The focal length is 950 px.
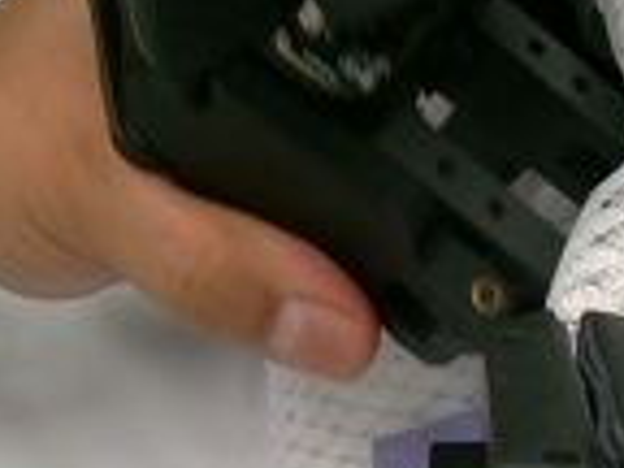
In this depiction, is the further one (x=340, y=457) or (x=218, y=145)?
(x=340, y=457)

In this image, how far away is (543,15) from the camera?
0.173 metres

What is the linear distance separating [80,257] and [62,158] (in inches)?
0.69

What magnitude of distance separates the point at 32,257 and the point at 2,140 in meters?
0.021

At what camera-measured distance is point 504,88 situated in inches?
6.52

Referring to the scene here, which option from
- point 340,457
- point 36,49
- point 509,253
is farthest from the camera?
point 340,457

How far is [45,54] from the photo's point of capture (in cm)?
17.4

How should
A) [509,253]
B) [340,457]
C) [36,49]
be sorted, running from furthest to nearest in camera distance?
1. [340,457]
2. [36,49]
3. [509,253]

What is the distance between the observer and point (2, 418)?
0.846 feet

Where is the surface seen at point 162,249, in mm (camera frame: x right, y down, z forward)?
(-23, 3, 157)

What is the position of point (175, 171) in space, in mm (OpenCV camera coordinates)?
(-20, -10, 156)

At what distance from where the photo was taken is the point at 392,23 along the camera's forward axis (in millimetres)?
142

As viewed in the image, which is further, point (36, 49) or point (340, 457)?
point (340, 457)

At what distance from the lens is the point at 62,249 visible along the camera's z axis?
17.6 centimetres

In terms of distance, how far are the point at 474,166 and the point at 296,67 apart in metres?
0.032

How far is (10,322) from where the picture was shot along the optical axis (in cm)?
28.1

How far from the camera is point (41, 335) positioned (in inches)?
10.83

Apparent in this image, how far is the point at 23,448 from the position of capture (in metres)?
0.250

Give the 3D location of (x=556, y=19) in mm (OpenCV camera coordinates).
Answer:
(45, -40, 173)

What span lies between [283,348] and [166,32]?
0.171ft

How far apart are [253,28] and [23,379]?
157mm
